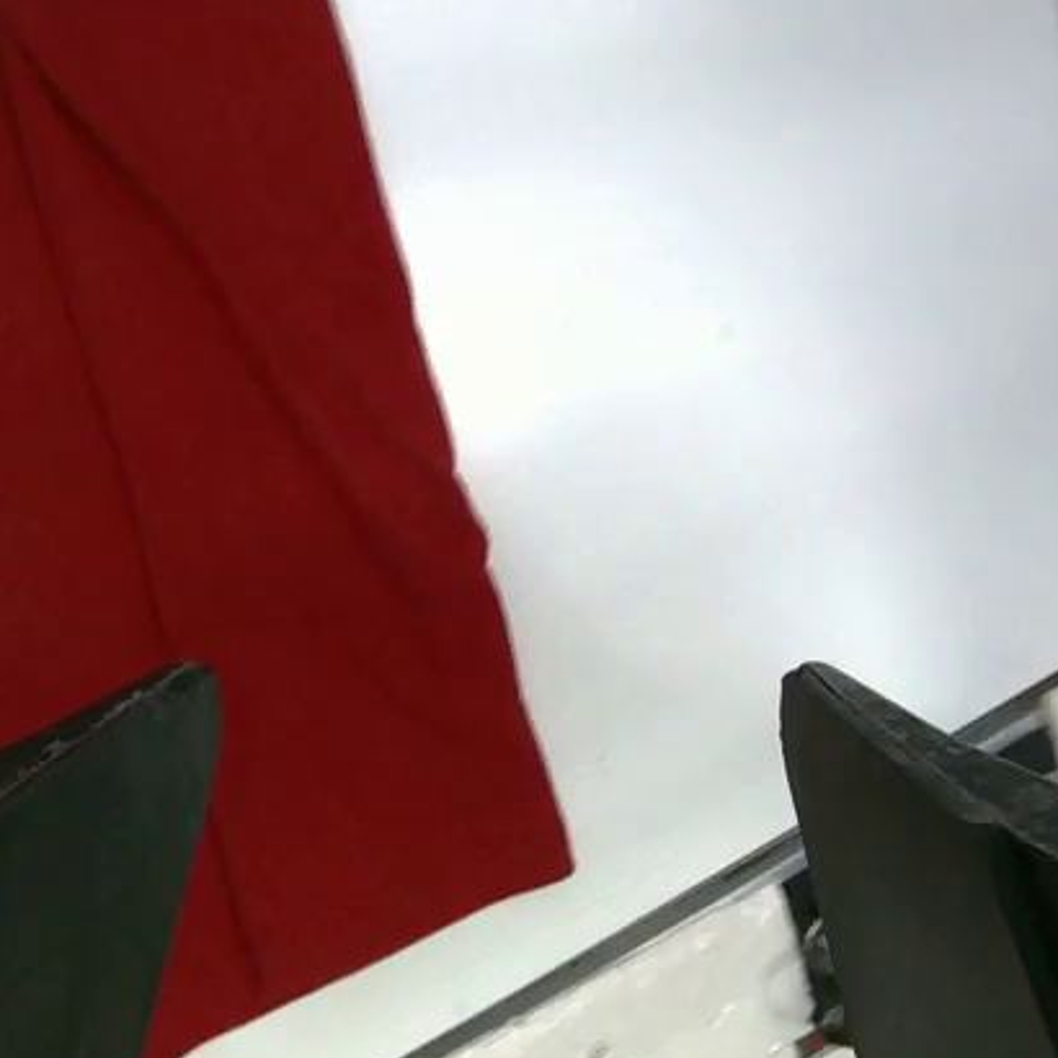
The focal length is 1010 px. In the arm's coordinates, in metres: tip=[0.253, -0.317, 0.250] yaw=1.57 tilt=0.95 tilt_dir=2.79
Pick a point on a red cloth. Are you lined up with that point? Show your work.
Red cloth: pixel (45, 192)
Where the gripper would land if lowered vertically: (240, 604)
Gap right in the image ≈ -0.063 m
Gap up in the image ≈ 0.139 m
Image right, in the arm's axes = (cos(yaw), sin(yaw)) = (cos(1.57), sin(1.57)) = (0.001, 1.000)
Image up, in the arm's axes = (-sin(yaw), cos(yaw)) = (-1.000, 0.001)
Move = gap right × image right + gap up × image up = -0.063 × (0.001, 1.000) + 0.139 × (-1.000, 0.001) = (-0.139, -0.063) m
New position = tip + move = (0.253, -0.317) + (-0.139, -0.063) = (0.114, -0.380) m
Length of the move = √((-0.139)² + (-0.063)²) = 0.153 m
Lined up (within 0.02 m)? 0.153 ≥ 0.02, so no
